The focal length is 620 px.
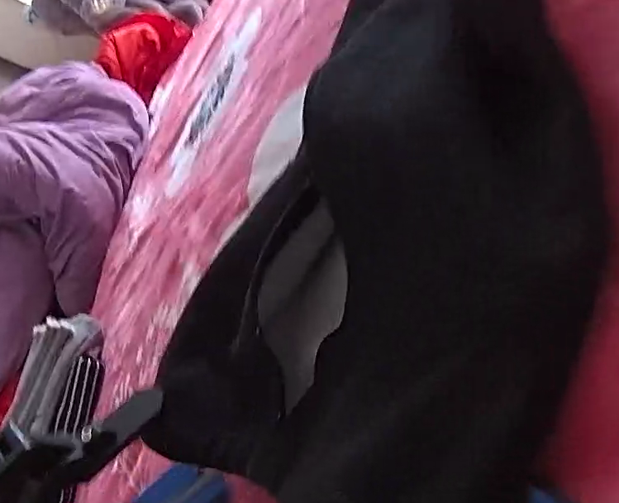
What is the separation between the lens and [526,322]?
14.4 cm

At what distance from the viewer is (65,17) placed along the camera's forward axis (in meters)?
1.516

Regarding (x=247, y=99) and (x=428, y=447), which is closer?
(x=428, y=447)

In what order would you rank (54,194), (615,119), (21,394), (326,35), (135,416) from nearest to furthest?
(615,119) < (135,416) < (326,35) < (21,394) < (54,194)

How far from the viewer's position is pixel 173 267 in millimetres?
515

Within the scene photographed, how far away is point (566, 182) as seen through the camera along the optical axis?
0.155 m

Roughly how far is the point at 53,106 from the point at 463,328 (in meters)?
1.085

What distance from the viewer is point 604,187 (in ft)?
0.510

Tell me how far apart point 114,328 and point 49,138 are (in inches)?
16.71

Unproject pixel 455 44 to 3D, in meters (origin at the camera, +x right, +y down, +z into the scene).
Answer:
(0.047, -0.071, 0.197)

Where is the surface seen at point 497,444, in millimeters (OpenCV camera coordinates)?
(44, 45, 136)

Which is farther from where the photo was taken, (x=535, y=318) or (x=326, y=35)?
(x=326, y=35)

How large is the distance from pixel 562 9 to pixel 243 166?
28.0cm

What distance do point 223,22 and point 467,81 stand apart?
31.20 inches

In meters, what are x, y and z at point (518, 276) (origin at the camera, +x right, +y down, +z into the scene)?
(0.052, 0.006, 0.149)

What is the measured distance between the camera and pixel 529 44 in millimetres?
185

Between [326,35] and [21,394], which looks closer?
[326,35]

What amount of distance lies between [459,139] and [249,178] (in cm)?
26.2

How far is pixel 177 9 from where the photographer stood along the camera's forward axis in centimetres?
150.3

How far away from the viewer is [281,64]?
46.4 cm

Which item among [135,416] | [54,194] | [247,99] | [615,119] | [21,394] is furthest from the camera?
[54,194]

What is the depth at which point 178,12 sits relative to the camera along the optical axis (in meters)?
1.504

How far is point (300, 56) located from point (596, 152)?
308 millimetres
